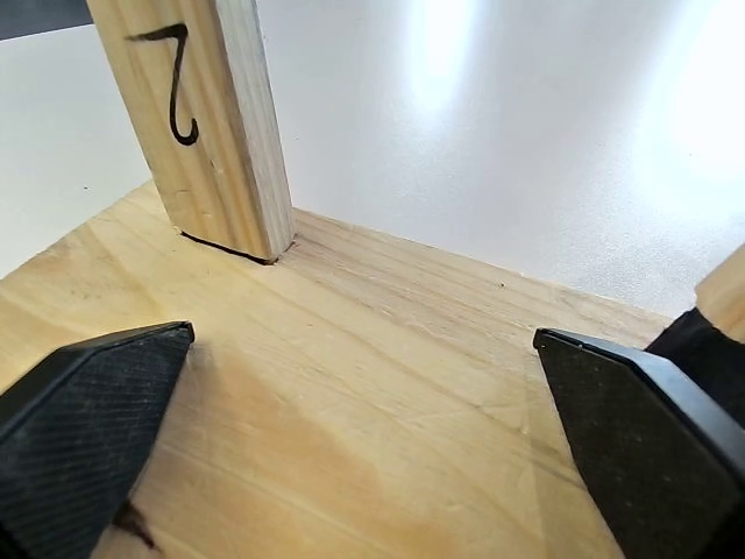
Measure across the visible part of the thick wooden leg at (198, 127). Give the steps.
Real span ≈ 4.6 cm
Opposite edges: (139, 138), (274, 113)
Span in pixels = √((274 − 139)² + (138 − 113)²) = 137 px
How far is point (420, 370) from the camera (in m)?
0.103
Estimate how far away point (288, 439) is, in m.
0.090
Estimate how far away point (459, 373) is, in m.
0.103
